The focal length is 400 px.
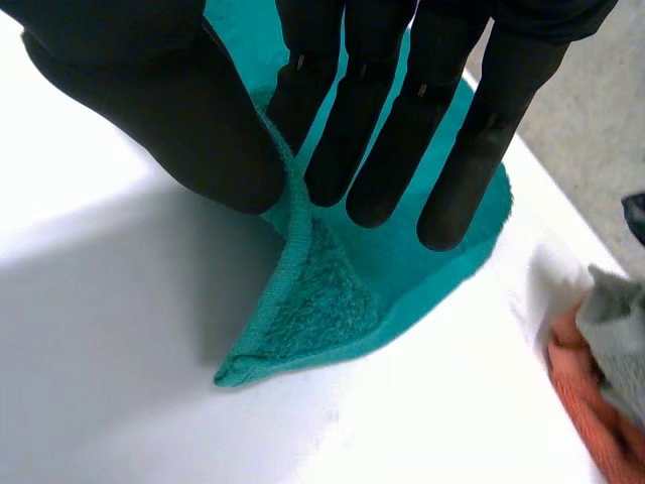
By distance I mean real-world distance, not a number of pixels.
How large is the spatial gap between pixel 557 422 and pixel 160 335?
254 mm

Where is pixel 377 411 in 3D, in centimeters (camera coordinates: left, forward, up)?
(-2.5, 17.3, -7.6)

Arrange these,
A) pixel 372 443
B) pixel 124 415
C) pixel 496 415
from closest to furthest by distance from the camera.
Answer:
1. pixel 124 415
2. pixel 372 443
3. pixel 496 415

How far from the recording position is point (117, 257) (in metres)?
0.139

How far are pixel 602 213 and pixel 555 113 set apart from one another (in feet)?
0.524

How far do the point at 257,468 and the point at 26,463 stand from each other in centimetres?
6.5

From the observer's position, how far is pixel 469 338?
0.241m

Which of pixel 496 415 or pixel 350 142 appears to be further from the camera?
pixel 496 415

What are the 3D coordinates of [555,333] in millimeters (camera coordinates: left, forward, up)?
(-178, 296, -71)

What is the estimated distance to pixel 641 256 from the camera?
559 mm

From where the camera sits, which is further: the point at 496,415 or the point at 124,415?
the point at 496,415

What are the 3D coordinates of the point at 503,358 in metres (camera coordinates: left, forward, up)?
(-0.118, 0.252, -0.077)

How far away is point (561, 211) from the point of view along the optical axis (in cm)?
52.9

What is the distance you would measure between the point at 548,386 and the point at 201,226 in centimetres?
25.3

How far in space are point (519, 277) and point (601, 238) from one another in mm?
357

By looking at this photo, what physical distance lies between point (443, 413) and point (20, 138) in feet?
0.706

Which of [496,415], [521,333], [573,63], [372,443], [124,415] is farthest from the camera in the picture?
[573,63]

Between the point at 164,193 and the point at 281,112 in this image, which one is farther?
the point at 164,193

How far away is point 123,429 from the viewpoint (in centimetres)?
11.5

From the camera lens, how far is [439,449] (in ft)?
0.601

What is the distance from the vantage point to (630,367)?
230mm

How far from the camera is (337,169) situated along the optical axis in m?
0.132

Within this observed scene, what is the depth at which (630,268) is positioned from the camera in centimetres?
57.0
